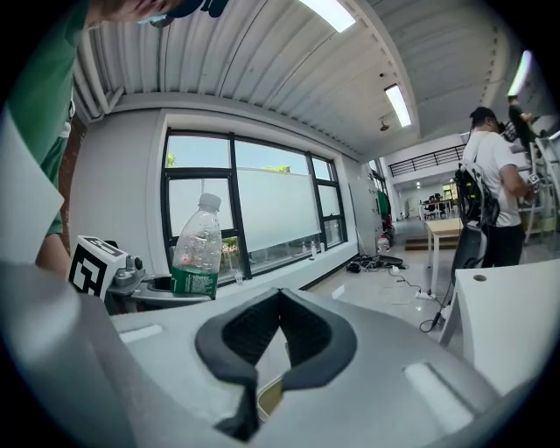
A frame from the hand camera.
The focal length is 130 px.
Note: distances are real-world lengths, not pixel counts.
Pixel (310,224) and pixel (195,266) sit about 2.54 m from each other.
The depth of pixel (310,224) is 2.58 m.
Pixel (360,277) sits 1.93 m from the camera.
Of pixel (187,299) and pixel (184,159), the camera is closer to pixel (187,299).
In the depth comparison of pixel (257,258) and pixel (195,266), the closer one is pixel (195,266).
